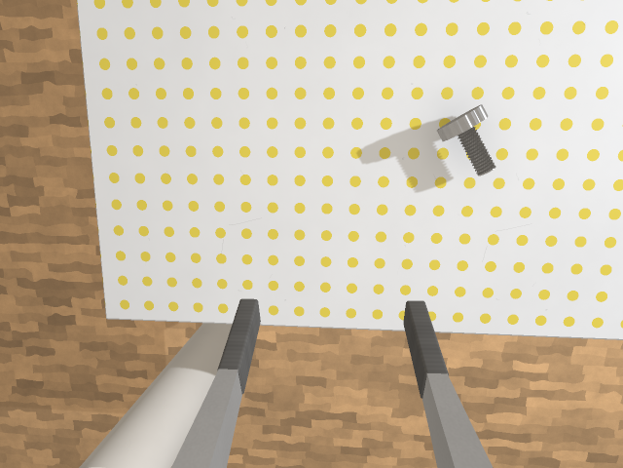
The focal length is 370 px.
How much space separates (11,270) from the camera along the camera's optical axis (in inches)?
55.18

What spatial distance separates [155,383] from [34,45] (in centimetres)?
129.9

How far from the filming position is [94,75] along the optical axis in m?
0.339

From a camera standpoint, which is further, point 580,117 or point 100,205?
point 100,205

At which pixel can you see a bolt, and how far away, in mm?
[470,138], 303 mm

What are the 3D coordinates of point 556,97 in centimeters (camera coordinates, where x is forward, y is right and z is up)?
(31.5, 20.7, 11.5)

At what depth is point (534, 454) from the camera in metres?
1.385

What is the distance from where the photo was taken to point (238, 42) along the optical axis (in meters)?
0.325

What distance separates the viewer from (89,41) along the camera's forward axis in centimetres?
33.4

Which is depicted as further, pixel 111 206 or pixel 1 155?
pixel 1 155

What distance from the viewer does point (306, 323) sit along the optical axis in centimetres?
36.7

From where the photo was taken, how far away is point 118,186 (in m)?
0.356

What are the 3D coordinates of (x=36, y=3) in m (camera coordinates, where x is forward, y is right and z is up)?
(1.222, -0.900, 0.754)

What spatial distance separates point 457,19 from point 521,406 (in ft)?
4.801

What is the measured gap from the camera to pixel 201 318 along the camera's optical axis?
37.4 centimetres

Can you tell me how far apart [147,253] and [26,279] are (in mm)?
1388

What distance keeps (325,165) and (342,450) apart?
142.4 cm
